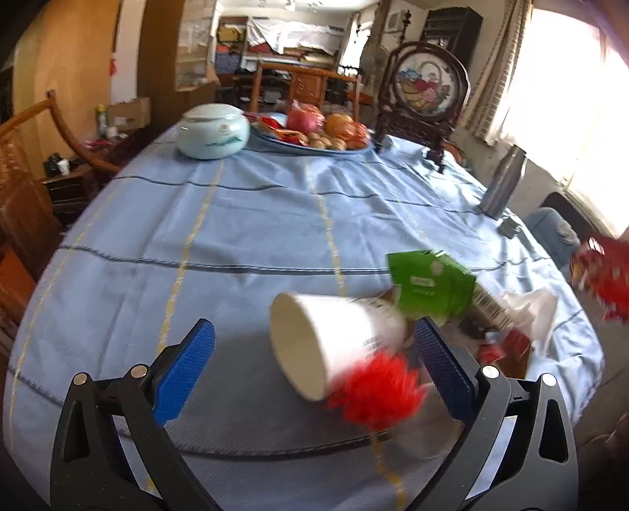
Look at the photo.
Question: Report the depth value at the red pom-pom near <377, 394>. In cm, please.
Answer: 12.5 cm

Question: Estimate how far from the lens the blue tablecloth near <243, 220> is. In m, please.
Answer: 0.283 m

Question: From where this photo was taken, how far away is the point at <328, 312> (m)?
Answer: 0.145 m

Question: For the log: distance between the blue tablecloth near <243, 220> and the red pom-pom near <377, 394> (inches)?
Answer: 9.3 in

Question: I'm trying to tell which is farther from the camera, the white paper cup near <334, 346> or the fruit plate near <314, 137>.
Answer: the fruit plate

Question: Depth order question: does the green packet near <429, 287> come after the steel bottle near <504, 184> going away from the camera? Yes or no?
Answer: no

